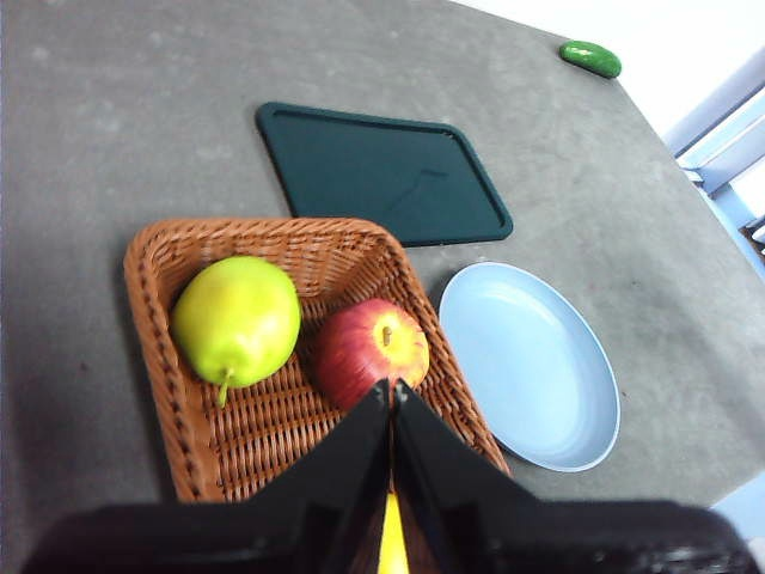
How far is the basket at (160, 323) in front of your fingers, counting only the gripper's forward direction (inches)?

About 5.8 inches, forward only.

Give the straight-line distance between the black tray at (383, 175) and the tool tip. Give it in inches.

Around 17.6 inches, I'd say.

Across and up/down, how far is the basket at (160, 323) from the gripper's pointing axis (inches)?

It's 4.8 inches to the left and 1.8 inches down.

